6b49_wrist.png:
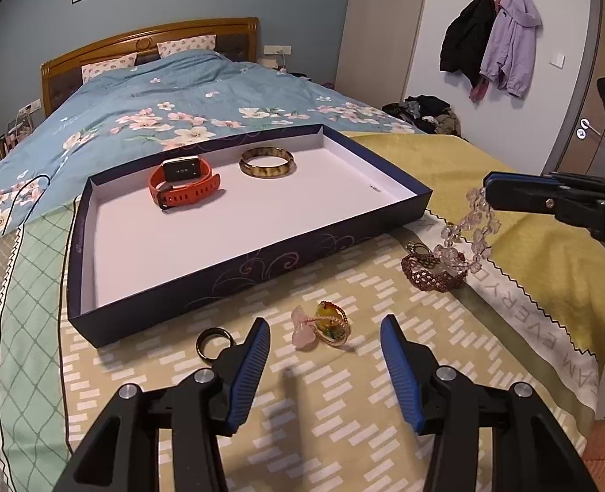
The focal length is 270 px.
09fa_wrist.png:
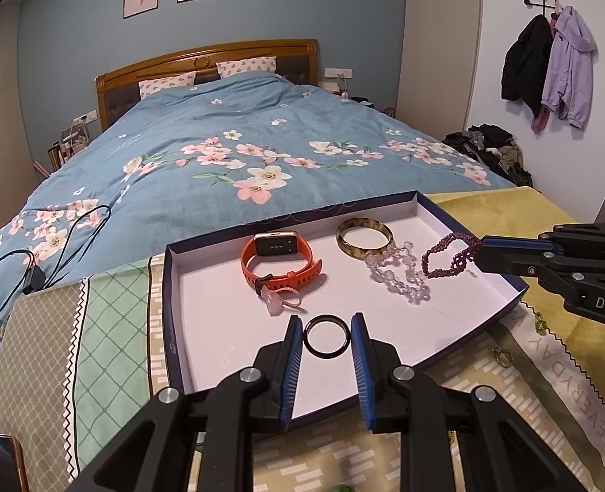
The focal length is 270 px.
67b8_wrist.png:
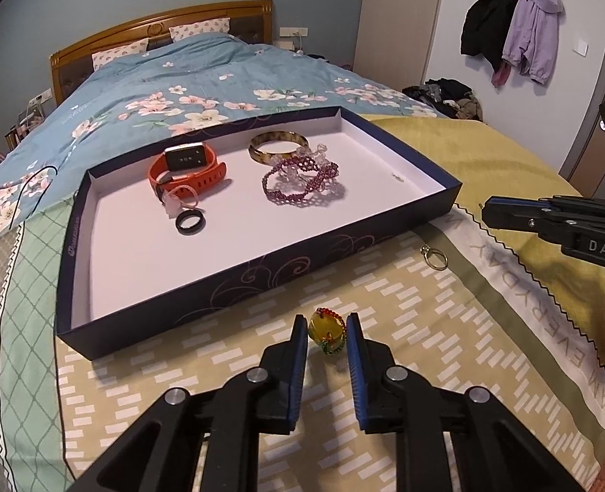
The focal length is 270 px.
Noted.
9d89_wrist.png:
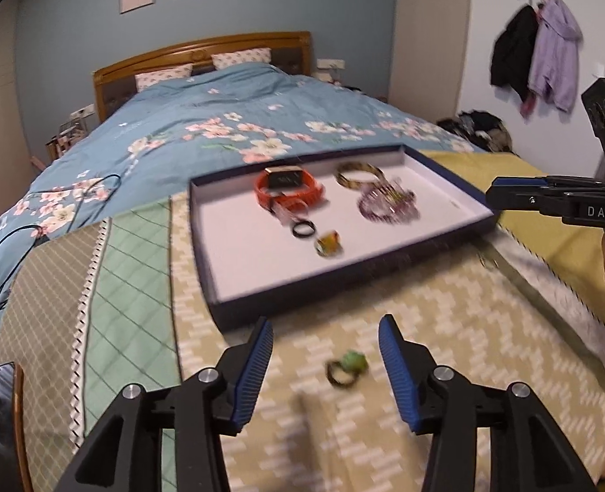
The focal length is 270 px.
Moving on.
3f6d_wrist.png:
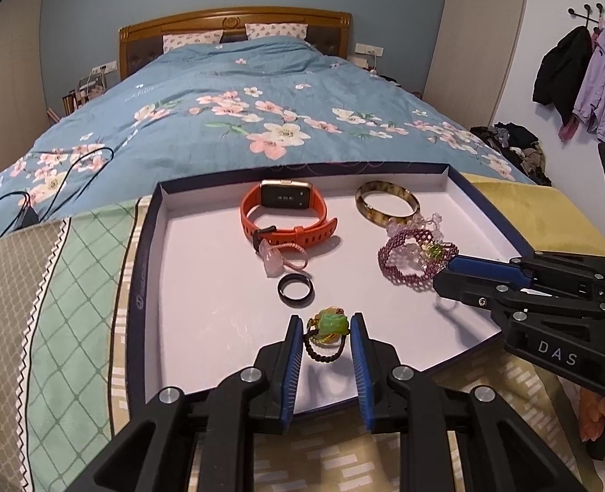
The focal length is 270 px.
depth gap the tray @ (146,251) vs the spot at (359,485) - 2.6 inches
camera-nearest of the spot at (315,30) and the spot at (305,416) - the spot at (305,416)
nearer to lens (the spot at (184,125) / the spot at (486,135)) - the spot at (184,125)
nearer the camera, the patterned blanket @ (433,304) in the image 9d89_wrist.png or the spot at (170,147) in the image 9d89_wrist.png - the patterned blanket @ (433,304) in the image 9d89_wrist.png
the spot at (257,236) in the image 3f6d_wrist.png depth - 7.2 inches
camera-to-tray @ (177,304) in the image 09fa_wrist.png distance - 8.5 inches
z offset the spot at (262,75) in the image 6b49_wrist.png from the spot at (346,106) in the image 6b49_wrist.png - 15.0 inches
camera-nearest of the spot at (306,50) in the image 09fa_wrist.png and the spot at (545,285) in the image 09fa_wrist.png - the spot at (545,285) in the image 09fa_wrist.png
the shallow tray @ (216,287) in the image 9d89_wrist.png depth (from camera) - 7.9 inches
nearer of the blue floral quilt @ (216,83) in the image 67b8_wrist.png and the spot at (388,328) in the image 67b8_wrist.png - the spot at (388,328) in the image 67b8_wrist.png
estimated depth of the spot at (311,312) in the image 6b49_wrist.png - 6.5 inches
